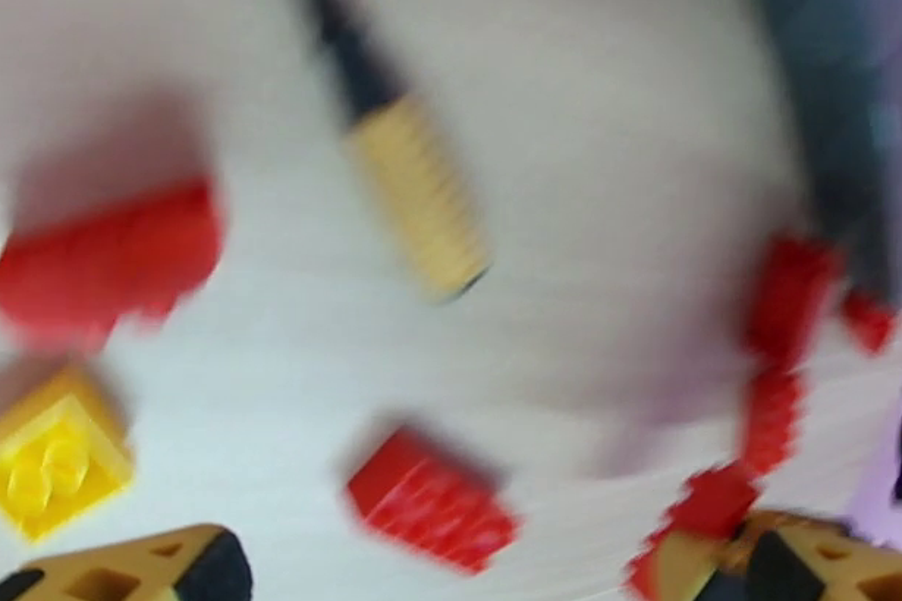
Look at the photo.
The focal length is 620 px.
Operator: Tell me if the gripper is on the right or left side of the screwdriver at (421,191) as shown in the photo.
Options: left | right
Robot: right
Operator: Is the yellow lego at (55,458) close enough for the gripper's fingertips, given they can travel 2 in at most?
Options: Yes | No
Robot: No
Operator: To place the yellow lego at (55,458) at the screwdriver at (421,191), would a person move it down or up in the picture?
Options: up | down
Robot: up
